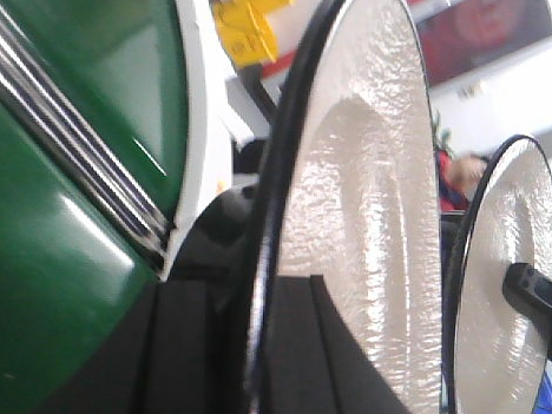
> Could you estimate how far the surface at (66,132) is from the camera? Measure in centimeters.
57.3cm
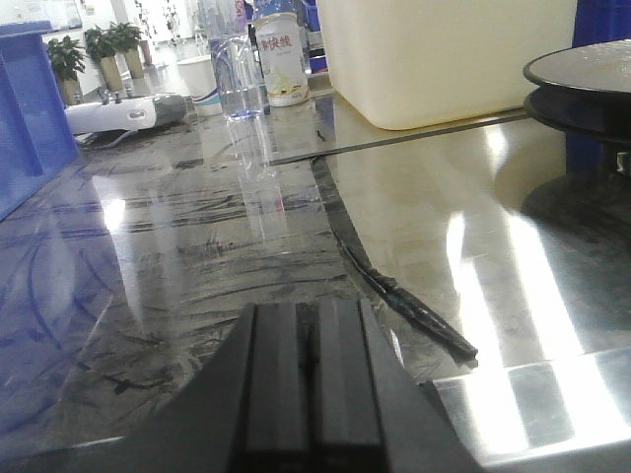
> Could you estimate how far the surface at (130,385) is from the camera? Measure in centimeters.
23.3cm
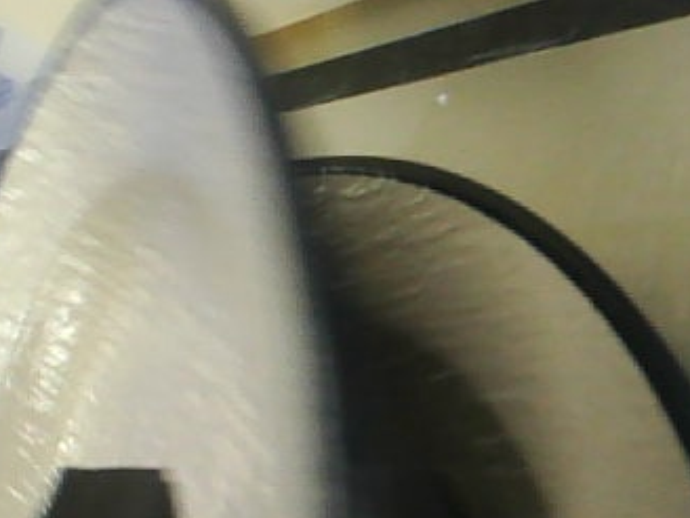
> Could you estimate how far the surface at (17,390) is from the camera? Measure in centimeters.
23.8cm
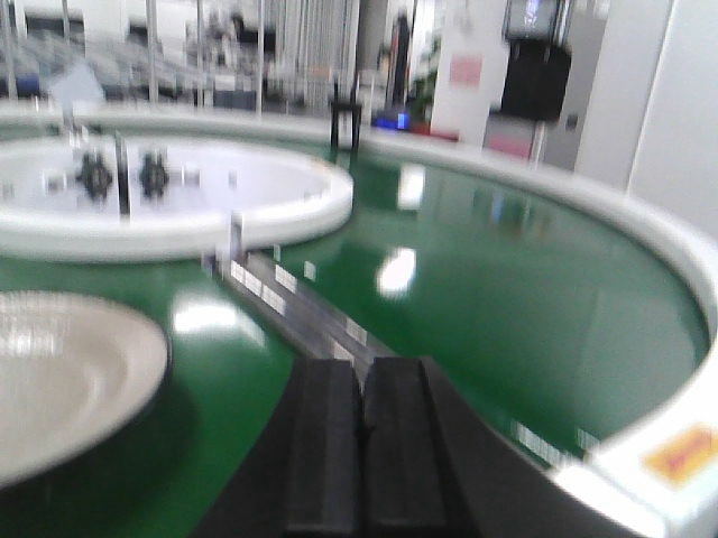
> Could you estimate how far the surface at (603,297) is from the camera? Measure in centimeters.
68.7cm
